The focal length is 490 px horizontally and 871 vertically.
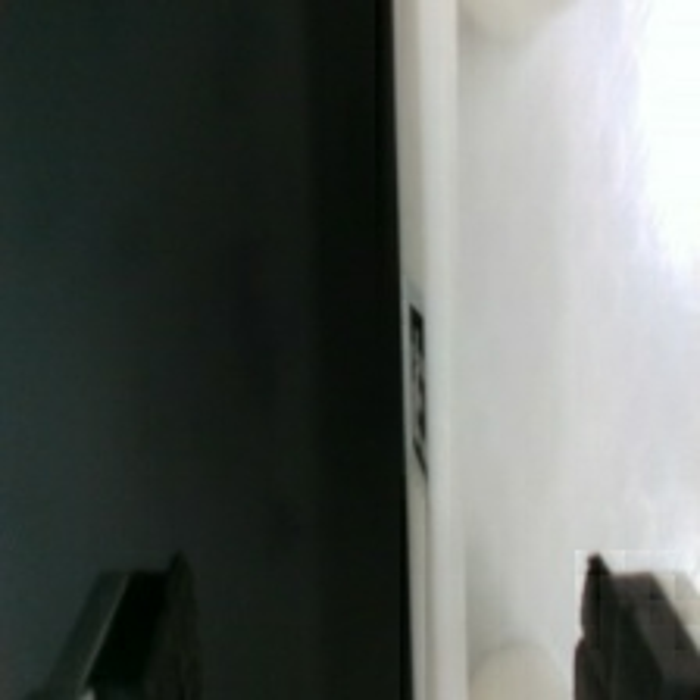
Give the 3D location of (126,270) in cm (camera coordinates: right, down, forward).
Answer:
(-5.4, -1.0, 11.6)

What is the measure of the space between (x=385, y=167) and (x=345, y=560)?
5.6 centimetres

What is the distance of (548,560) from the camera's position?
0.409ft

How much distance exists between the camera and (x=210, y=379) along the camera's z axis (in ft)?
0.393

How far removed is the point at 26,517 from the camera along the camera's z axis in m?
0.122

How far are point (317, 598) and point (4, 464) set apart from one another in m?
0.079

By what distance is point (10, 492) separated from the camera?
0.397 feet

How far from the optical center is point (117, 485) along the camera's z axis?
12.2 cm

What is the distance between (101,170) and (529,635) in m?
0.122

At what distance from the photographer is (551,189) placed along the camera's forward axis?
11.6 cm

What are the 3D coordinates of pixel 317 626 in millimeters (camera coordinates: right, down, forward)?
(-10, 41, 128)

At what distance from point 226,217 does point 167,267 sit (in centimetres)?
1.6

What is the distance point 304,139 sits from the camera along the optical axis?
114 millimetres

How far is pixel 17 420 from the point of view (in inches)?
4.70

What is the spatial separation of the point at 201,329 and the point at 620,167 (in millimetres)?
101

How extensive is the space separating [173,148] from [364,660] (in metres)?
0.086

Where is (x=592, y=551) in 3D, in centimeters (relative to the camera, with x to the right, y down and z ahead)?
(6.0, 2.9, 12.5)

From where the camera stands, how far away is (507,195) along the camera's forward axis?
11.6 cm
